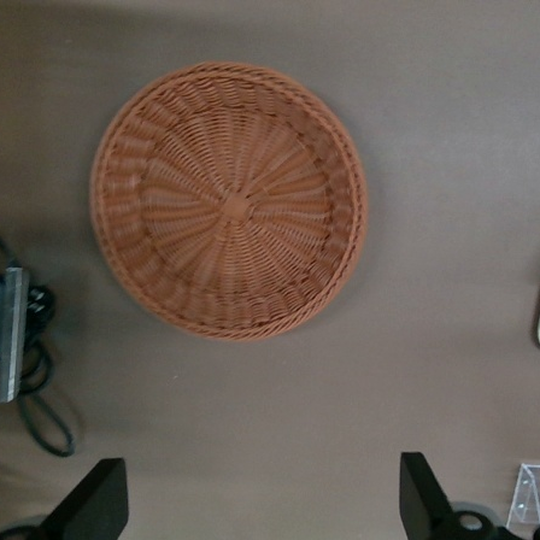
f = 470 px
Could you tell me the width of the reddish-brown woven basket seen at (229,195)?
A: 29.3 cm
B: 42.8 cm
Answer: A
